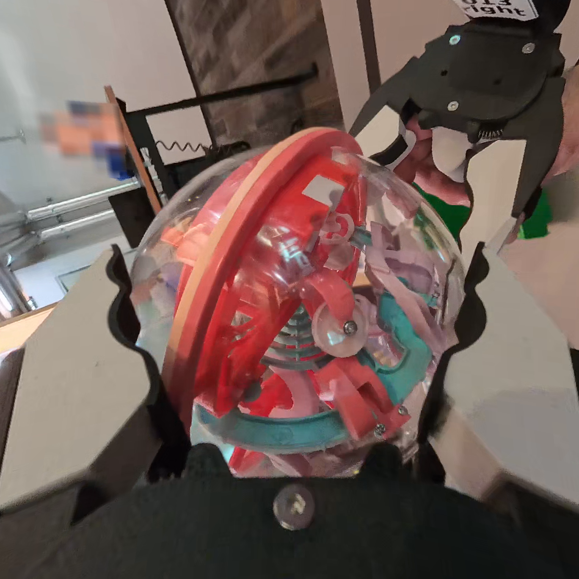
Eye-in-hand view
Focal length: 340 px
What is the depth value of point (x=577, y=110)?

Looks like 0.196 m.

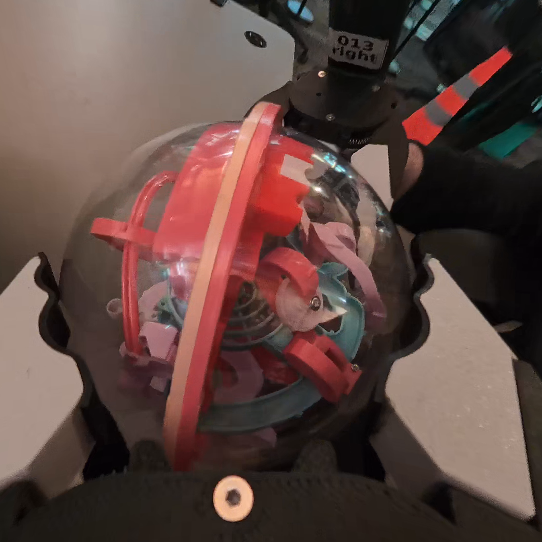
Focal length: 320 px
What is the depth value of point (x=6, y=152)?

Looks like 0.221 m.

